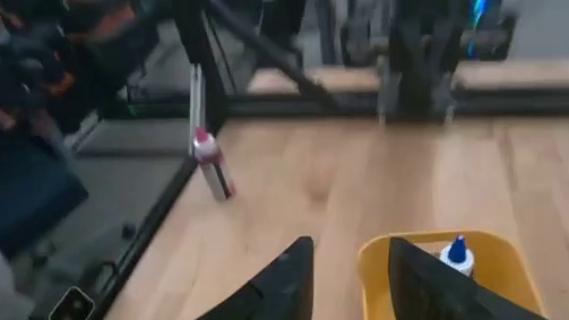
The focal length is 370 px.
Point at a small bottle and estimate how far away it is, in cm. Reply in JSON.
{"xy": [207, 152], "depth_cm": 48.7}
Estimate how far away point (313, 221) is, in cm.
49.1
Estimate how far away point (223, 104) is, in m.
0.692
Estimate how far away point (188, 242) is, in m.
0.496
